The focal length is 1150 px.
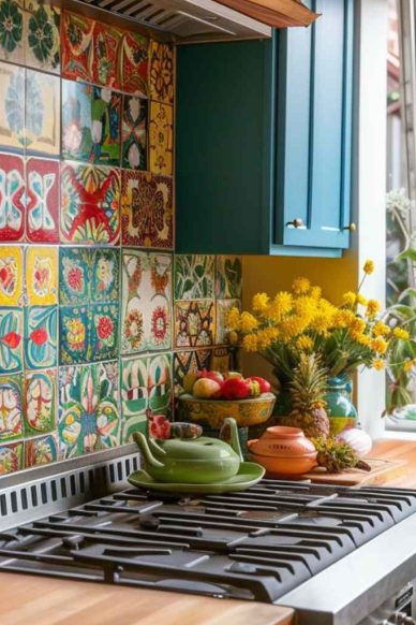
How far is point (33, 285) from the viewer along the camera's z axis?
238cm

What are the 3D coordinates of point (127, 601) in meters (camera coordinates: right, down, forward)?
(-0.12, 0.42, 1.68)

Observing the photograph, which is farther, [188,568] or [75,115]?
[75,115]

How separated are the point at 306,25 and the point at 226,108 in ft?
1.13

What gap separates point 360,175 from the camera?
3.32m

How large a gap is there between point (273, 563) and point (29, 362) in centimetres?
76

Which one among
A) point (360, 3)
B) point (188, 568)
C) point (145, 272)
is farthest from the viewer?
point (360, 3)

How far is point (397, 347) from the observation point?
3.60 meters

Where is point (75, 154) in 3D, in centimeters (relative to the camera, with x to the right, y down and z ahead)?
(-29, -35, 252)

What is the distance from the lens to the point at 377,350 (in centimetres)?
302

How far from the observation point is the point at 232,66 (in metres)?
2.87

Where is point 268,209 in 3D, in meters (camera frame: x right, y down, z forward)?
(0.15, -0.25, 2.82)

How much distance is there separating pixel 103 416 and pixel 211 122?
80cm

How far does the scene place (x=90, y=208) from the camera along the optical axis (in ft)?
8.45

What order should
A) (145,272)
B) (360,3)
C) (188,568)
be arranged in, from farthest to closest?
1. (360,3)
2. (145,272)
3. (188,568)

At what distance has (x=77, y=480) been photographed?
2.42m

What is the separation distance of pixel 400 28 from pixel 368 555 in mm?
2309

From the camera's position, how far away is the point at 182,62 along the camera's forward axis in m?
2.93

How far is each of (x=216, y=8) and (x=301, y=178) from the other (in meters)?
0.69

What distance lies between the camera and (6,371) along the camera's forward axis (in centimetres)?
229

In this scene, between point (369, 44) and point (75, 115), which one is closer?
point (75, 115)

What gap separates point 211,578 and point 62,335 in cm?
86
